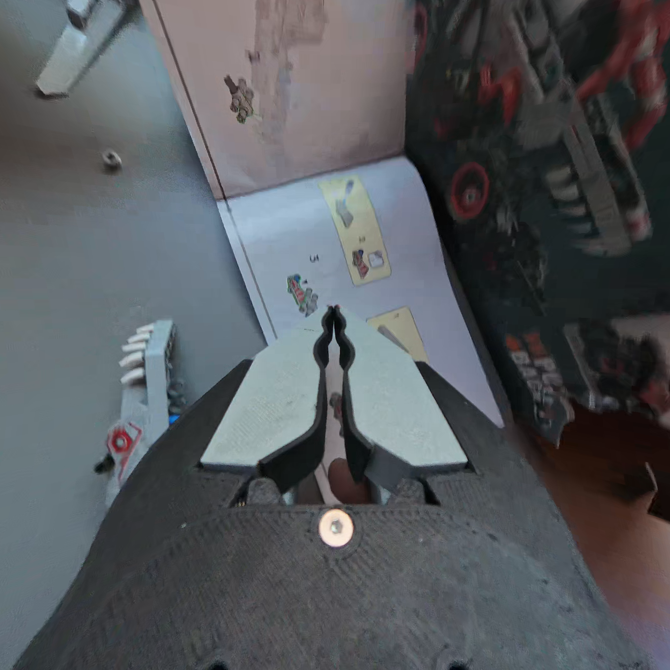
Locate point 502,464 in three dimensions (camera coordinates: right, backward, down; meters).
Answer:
(0.038, -0.064, 0.030)

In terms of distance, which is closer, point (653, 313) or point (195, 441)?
point (195, 441)

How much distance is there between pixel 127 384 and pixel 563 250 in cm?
21.0

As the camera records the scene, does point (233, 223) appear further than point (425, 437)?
Yes

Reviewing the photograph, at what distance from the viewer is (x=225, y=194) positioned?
169 mm

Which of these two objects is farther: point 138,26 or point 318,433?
point 138,26

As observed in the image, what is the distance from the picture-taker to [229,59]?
146 millimetres

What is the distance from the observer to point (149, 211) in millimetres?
164

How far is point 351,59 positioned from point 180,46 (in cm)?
8.9

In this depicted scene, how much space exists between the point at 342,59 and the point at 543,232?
5.64 inches

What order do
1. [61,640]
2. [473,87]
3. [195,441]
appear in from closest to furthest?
[61,640] < [195,441] < [473,87]

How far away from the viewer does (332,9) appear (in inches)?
5.69

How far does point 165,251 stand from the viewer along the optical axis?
0.163m

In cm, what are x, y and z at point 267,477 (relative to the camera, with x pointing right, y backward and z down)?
(-1.6, -6.4, 3.2)

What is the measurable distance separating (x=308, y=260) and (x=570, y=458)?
0.212 metres

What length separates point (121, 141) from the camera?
164mm

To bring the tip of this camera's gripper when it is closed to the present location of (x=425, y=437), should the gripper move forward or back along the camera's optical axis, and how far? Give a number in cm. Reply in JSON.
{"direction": "back", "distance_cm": 8.2}

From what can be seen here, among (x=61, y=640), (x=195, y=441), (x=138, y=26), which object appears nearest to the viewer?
(x=61, y=640)

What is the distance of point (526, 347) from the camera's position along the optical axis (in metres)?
0.160

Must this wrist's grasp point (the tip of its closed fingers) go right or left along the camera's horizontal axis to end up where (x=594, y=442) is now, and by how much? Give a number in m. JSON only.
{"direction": "right", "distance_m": 0.173}

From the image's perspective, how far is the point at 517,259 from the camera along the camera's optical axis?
14.4 centimetres

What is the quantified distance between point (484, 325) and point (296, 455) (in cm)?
16.3

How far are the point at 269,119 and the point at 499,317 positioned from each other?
0.179 meters

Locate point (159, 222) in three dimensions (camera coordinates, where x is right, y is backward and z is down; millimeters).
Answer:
(-102, -164, -66)

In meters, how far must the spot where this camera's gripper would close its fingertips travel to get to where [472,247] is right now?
0.094

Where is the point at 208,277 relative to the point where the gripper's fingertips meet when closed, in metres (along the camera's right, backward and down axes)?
(-0.074, -0.013, -0.020)

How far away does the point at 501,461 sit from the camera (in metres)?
0.065
